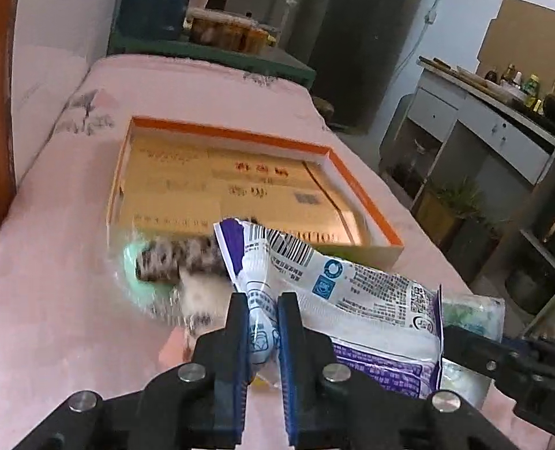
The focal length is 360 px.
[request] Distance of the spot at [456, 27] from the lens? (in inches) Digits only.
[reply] 72.5
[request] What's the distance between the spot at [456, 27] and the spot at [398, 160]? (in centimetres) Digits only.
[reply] 107.9
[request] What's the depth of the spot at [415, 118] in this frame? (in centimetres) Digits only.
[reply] 161.7
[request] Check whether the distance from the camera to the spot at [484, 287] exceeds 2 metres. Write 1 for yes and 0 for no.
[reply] 0
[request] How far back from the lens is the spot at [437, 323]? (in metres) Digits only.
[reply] 0.142
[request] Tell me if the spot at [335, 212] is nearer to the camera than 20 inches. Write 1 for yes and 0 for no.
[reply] 1
